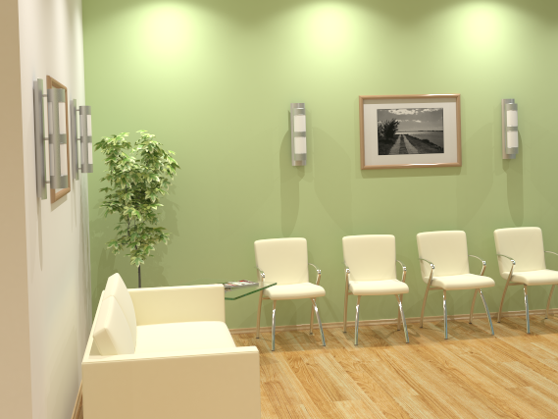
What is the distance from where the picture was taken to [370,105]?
8.15 m

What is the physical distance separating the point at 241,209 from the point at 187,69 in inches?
54.2

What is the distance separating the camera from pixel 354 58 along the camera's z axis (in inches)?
319

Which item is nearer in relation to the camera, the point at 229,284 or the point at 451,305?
the point at 229,284

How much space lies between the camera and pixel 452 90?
8.27 metres

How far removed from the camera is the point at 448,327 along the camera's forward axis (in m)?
8.14

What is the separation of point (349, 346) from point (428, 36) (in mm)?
3010

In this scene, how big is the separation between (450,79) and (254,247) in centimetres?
247

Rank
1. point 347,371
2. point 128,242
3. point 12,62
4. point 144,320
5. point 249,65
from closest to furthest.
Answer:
point 12,62, point 144,320, point 347,371, point 128,242, point 249,65

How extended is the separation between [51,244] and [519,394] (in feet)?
10.9

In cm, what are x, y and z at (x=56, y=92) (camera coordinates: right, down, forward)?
(-107, -56, 415)

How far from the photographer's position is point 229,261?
8075 millimetres

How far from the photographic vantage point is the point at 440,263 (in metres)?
8.15

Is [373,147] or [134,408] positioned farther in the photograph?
[373,147]

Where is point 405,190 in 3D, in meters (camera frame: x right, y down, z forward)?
(1.21, -0.18, 8.28)

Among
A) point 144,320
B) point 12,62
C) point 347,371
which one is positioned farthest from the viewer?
point 347,371

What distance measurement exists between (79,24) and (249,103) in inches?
65.7

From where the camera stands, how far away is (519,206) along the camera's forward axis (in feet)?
27.8

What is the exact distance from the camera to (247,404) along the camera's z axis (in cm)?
443

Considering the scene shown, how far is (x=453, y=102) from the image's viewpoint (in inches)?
326

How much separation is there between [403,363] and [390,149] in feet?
7.23

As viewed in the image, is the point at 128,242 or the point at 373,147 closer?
the point at 128,242

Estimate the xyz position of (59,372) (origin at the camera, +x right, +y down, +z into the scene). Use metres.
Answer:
(-1.24, 0.92, 5.00)
